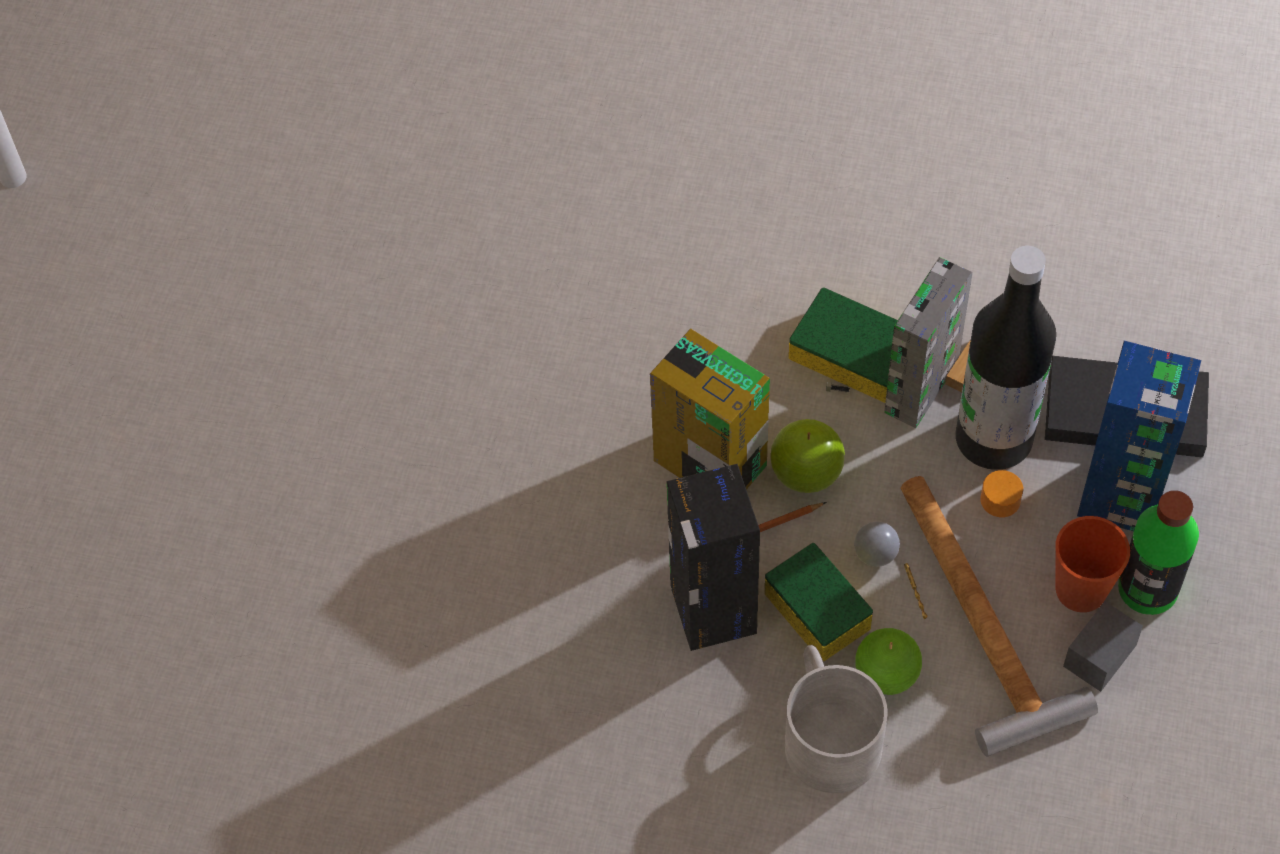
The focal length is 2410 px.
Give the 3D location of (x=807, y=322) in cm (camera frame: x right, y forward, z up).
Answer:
(16.6, 238.8, 10.3)

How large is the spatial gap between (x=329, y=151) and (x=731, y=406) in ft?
2.02

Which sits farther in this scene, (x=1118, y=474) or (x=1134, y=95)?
(x=1134, y=95)

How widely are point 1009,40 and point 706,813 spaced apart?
94.8cm

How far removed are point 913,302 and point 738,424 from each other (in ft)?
0.67

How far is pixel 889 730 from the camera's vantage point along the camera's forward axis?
2201mm

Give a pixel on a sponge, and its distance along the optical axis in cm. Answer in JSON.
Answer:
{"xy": [818, 601], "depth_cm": 222.6}

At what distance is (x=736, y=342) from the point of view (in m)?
2.42

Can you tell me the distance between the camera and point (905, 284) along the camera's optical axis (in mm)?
2451

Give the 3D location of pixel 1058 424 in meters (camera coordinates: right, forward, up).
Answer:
(0.405, 2.336, 0.002)

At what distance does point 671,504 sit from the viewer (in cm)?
211.3

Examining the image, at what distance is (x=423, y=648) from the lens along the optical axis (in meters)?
2.26

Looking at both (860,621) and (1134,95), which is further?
(1134,95)

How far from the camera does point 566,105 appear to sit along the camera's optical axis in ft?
8.47

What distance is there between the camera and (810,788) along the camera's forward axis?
2.17 meters

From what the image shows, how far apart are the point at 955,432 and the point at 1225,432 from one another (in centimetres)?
26.2

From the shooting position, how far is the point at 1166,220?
8.145ft

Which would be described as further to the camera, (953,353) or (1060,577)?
(953,353)
